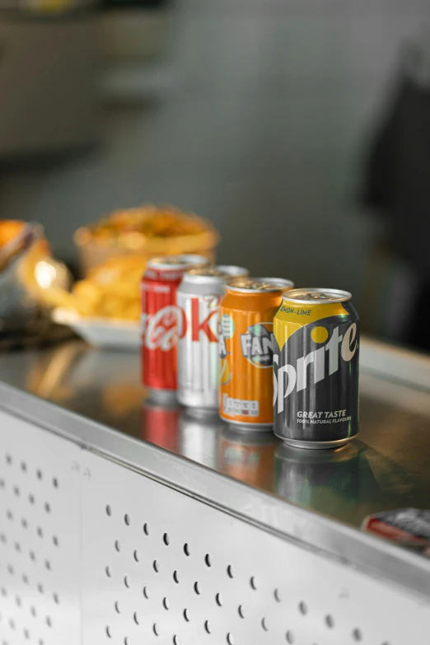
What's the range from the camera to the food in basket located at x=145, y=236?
1.580 metres
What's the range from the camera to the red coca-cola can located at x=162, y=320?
1.166 metres
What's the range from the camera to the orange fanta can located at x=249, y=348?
1.063 metres
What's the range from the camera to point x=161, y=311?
1.162 metres
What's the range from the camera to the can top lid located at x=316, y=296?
1.029 metres
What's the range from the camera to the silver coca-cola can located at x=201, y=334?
1.121 metres
